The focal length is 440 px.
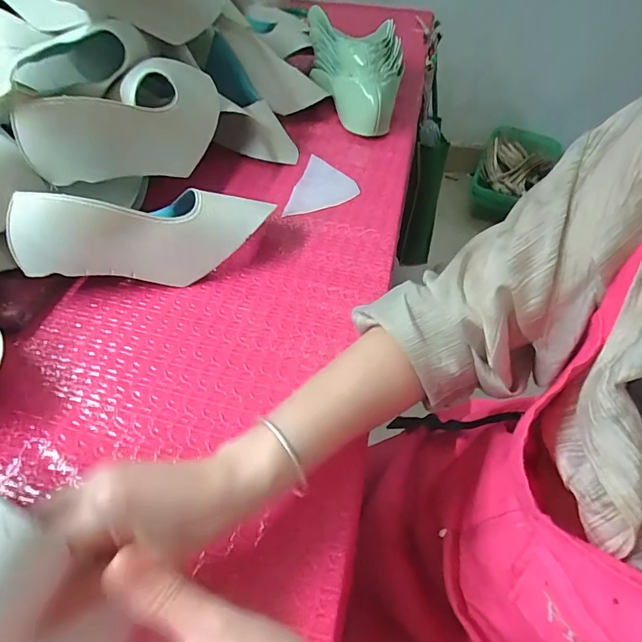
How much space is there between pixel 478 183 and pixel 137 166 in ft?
4.841

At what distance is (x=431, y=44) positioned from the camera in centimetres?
95.1

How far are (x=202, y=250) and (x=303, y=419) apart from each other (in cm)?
24.3

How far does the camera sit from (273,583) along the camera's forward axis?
28.7cm

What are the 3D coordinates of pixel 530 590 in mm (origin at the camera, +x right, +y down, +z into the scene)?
(135, 174, 283)

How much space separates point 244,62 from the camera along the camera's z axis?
60.8 centimetres

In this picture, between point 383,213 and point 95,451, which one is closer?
point 95,451

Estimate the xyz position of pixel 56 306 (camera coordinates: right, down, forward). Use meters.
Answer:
(-0.266, -0.015, 0.442)

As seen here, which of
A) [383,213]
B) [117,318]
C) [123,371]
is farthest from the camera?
[383,213]

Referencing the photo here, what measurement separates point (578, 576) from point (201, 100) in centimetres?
58.8

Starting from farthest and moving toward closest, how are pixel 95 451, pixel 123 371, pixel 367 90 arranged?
pixel 367 90
pixel 123 371
pixel 95 451

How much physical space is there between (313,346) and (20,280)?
292mm

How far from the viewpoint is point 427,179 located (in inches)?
45.75

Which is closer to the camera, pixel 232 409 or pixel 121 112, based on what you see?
pixel 232 409

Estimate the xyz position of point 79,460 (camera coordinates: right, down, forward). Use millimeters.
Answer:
(-185, 107, 338)

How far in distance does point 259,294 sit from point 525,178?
1.608 metres

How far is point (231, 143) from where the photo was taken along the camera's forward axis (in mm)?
592

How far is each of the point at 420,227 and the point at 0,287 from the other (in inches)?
41.95

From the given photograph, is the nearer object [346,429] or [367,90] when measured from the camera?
[346,429]

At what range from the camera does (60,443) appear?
1.134ft

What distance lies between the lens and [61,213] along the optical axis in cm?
40.0

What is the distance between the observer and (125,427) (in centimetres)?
36.0

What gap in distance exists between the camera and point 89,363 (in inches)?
15.73
